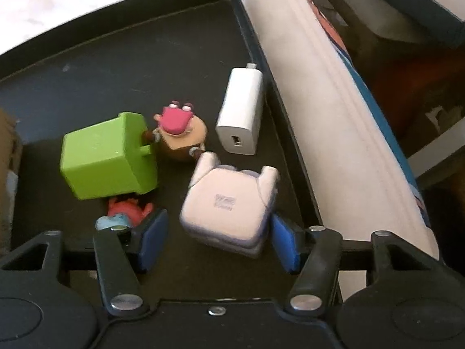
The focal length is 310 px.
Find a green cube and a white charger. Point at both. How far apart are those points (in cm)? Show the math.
Green cube: pixel (105, 158), depth: about 16.1 cm
White charger: pixel (239, 119), depth: about 17.3 cm
Difference in the image plane: about 7.8 cm
Depth difference = 17.3 - 16.1 = 1.2 cm
Total distance = sqrt(difference in the image plane^2 + depth difference^2) = sqrt(7.8^2 + 1.2^2) = 7.9 cm
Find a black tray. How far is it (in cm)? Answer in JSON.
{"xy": [137, 55], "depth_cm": 26.5}
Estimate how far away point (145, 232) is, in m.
0.098
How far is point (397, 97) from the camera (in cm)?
39.2
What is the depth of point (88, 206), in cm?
19.7
